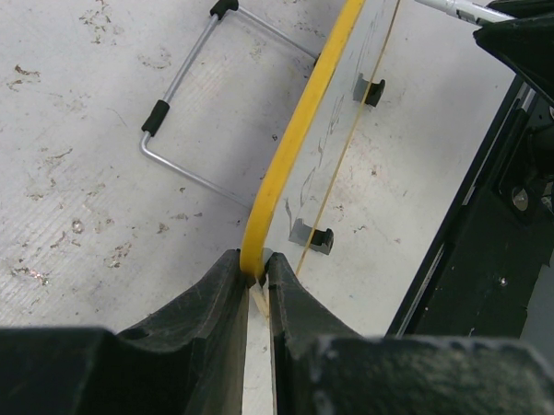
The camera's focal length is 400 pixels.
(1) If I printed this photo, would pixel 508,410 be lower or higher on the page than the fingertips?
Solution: In the photo, pixel 508,410 appears lower than the fingertips.
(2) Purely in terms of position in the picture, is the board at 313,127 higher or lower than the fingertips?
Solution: In the picture, the board at 313,127 appears higher than the fingertips.
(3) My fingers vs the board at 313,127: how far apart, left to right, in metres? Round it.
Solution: 0.02 metres to the right or so.
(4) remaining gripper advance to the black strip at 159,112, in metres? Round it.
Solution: Approximately 0.16 metres.
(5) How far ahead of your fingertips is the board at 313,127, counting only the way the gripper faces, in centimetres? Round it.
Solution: Around 2 centimetres to go.
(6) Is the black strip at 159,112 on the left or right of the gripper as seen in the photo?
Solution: Left for the black strip at 159,112.
